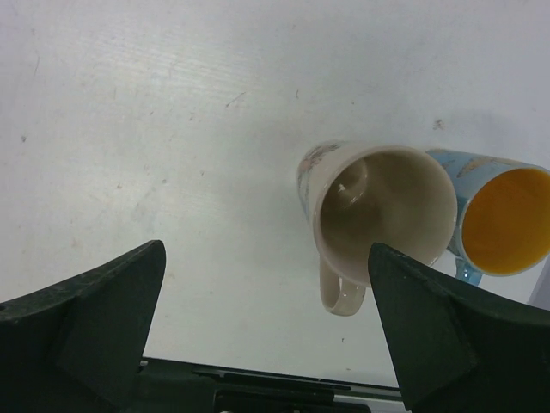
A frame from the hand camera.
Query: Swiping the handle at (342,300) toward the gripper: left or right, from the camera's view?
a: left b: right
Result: a
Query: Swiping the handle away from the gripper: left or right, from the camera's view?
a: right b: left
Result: a
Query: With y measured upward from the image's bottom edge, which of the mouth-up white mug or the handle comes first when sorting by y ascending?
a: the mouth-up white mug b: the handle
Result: b
